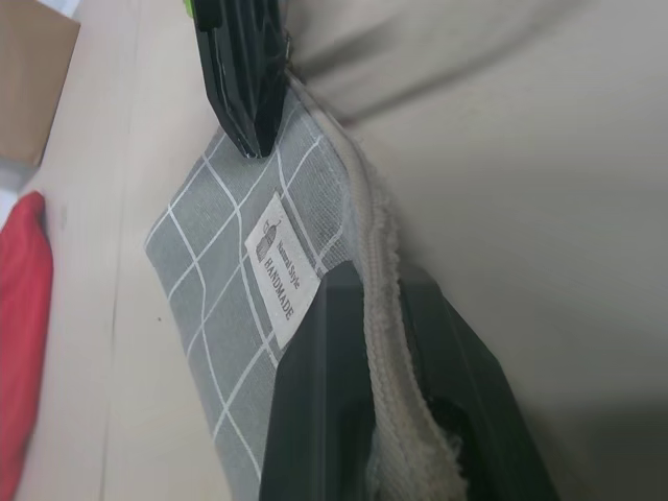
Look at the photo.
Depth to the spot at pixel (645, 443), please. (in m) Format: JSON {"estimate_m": 0.076}
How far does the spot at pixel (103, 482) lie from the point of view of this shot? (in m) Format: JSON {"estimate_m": 0.236}
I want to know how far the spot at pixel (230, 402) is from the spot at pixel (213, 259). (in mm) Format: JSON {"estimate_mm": 60}
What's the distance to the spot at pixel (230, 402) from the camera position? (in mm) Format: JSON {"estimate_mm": 134}
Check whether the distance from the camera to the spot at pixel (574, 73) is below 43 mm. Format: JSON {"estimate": false}
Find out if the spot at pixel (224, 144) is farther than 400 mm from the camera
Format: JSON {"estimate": false}
